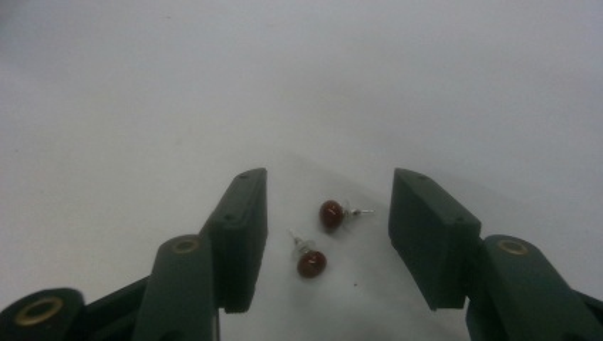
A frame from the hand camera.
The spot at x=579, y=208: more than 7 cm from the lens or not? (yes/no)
yes

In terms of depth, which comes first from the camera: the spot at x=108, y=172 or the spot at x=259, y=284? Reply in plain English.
Out of the spot at x=108, y=172 and the spot at x=259, y=284, closest to the camera is the spot at x=259, y=284.

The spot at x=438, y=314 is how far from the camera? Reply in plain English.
From the lens, the spot at x=438, y=314 is about 10.7 cm away.

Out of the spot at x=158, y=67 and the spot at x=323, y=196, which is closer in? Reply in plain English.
Comparing how far the spot at x=158, y=67 and the spot at x=323, y=196 are from the camera, the nearer is the spot at x=323, y=196.

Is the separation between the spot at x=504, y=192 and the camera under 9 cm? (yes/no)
no

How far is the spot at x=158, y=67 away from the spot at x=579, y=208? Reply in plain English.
Taking depth into account, the spot at x=158, y=67 and the spot at x=579, y=208 are 19.7 cm apart.

